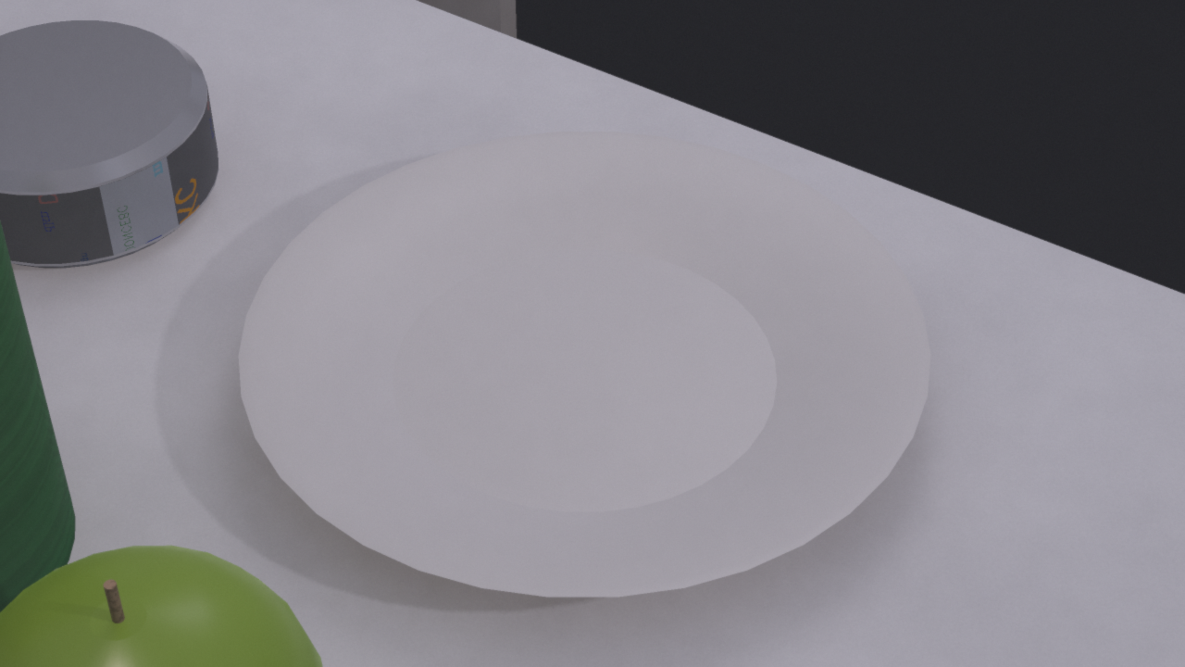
**how far away is the point at (124,49) from the camera in this shot
[cm] Answer in JSON.**
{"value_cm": 60.6}

**How much distance separates the camera from the plate near (584,364)? [cm] Answer in JSON.**
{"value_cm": 54.8}

**Camera-to-point at (508,386) range? [cm] Answer in JSON.**
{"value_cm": 54.1}

**Give the 3D distance separating the point at (1072,649) and the plate near (584,364). [cm] Answer in JSON.**
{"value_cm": 15.1}

**distance from camera to the point at (550,416)? [cm] Answer in JSON.**
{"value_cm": 53.3}

**Is the point at (1072,649) less than 70 centimeters out from the lens? Answer in JSON.**
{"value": true}

**What's the straight distance from the point at (1128,287) over to the point at (124,49)? [cm] Answer in JSON.**
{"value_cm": 30.5}

**Please report the distance between the lens and the point at (1128,287). [cm] Answer in JSON.**
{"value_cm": 57.7}

